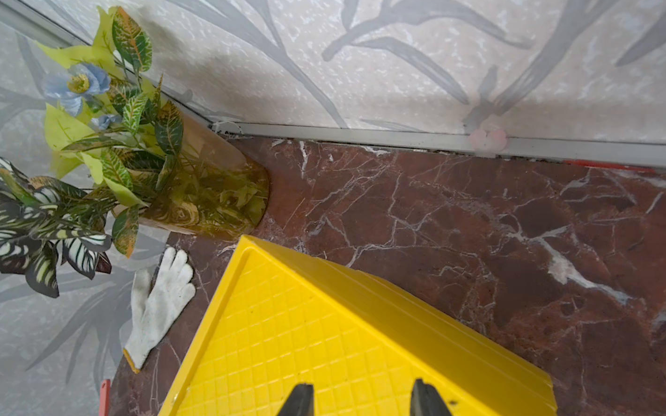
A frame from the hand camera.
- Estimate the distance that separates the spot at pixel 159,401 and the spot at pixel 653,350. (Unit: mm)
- approx 662 mm
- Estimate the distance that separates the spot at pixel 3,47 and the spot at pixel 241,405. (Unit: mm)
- approx 648 mm
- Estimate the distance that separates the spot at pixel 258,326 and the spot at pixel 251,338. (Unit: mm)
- approx 8 mm
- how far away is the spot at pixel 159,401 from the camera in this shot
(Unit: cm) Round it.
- Estimated at 55 cm.
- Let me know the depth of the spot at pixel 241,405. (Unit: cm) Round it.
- Roughly 17 cm from the viewpoint.
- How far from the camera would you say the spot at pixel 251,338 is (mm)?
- 180 mm, roughly.
